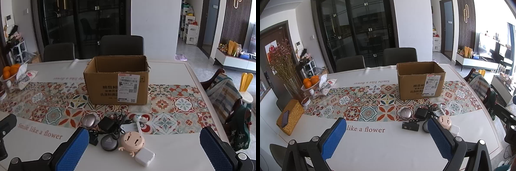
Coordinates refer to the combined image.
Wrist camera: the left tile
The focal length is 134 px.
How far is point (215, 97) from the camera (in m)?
0.621
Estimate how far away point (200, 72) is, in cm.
226.8
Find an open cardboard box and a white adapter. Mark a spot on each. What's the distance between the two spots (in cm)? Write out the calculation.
Open cardboard box: pixel (118, 83), depth ≈ 45.9 cm
White adapter: pixel (145, 157), depth ≈ 32.9 cm
Offset across the image ≈ 22.3 cm
Depth offset = 45.9 - 32.9 = 13.0 cm
Distance = √(offset across the image² + depth offset²) = √(22.3² + 13.0²) = 25.8 cm
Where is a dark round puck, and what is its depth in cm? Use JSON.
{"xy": [109, 142], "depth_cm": 36.1}
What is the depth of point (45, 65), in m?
0.834
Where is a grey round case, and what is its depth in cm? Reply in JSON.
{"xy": [88, 121], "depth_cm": 42.2}
